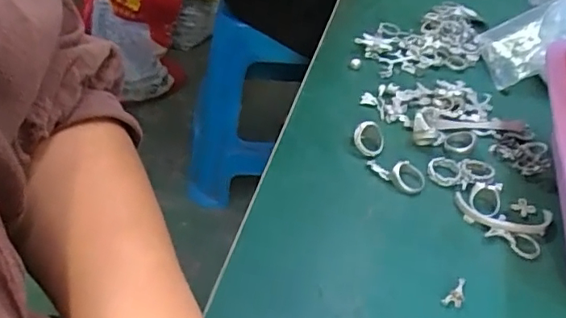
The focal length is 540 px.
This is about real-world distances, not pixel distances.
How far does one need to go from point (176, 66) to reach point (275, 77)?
0.444m

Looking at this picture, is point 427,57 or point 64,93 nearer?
point 64,93

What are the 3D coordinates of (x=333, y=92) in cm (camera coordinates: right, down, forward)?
(4.3, -5.7, 45.7)

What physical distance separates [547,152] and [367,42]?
194 mm

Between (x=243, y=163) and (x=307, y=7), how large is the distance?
17.50 inches

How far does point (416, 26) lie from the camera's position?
54.9 centimetres

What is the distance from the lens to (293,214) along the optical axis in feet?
1.175

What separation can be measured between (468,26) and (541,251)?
0.936 ft

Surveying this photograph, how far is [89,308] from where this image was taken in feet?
0.726

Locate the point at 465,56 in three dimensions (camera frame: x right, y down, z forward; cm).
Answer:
(17.9, -10.0, 52.1)

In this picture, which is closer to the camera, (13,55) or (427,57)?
(13,55)

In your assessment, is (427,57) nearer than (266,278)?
No

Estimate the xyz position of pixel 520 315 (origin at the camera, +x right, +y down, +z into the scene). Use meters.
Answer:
(0.137, 0.090, 0.313)

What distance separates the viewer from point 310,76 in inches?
19.10

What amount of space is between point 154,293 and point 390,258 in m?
0.157

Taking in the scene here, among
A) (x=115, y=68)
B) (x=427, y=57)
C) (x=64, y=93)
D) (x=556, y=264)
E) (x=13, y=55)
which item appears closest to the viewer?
(x=13, y=55)

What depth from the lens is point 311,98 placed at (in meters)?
0.454

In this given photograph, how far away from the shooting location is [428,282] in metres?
0.322

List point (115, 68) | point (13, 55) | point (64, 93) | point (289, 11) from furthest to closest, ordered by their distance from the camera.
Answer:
1. point (289, 11)
2. point (115, 68)
3. point (64, 93)
4. point (13, 55)

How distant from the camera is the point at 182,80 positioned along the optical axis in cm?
178.3

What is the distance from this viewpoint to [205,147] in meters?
1.266

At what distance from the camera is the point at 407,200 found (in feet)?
1.227

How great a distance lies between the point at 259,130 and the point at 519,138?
1118 mm
